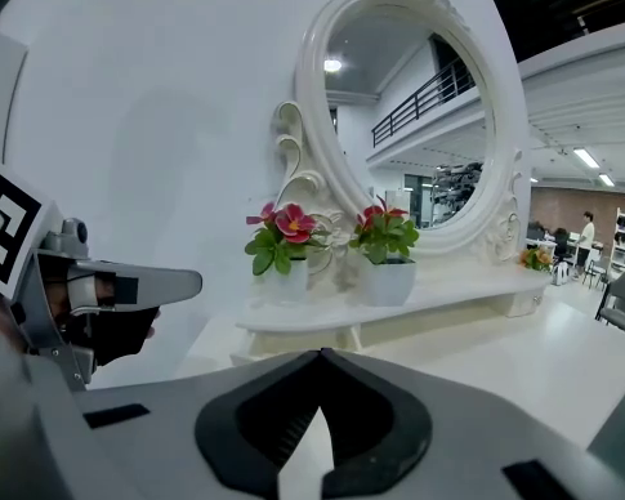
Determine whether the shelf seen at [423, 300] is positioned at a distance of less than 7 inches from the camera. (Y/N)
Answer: N
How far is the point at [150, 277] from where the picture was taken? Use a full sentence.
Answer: From the lens, the point at [150, 277] is about 4.4 inches away.
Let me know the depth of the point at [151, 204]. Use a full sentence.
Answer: The distance from the camera to the point at [151, 204] is 13.0 inches.
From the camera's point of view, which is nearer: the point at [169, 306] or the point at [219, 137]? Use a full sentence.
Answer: Of the point at [169, 306] and the point at [219, 137], the lower depth value goes to the point at [219, 137].
